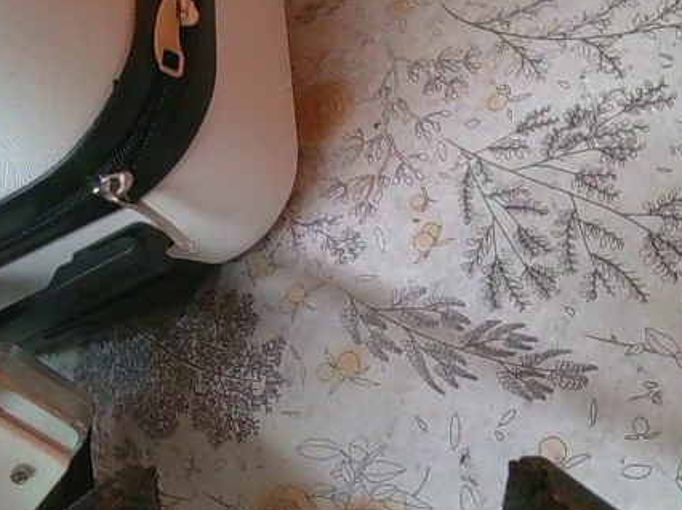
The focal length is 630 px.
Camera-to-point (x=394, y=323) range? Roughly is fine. Approx. 0.26 metres.
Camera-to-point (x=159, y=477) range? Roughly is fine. Approx. 0.29 metres.
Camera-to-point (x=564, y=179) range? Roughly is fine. Approx. 0.24 metres.
